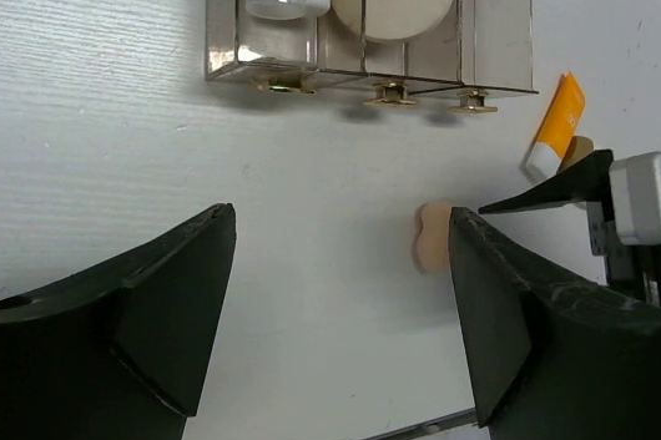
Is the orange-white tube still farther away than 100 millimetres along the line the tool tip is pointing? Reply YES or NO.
YES

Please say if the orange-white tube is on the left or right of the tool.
right

